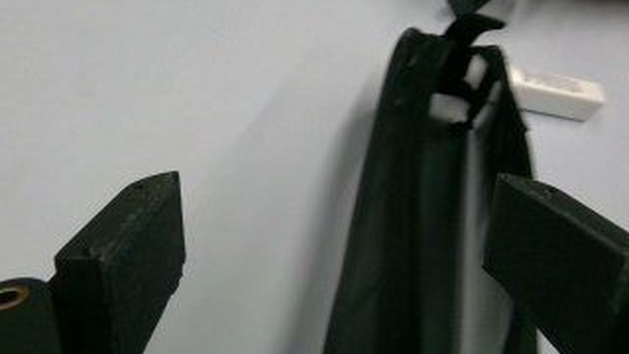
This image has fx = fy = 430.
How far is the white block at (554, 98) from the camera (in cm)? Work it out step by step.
Physical span ≈ 2.4 cm
Opposite edges: (551, 114), (559, 75)
Apparent span = √((559 − 551)² + (114 − 75)²) = 40 px
Distance from the camera = focal length × physical span ÷ apparent span = 430 × 2.4 ÷ 40 = 25.8 cm
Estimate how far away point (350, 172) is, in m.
0.244
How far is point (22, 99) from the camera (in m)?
0.260
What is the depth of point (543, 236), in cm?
8.1
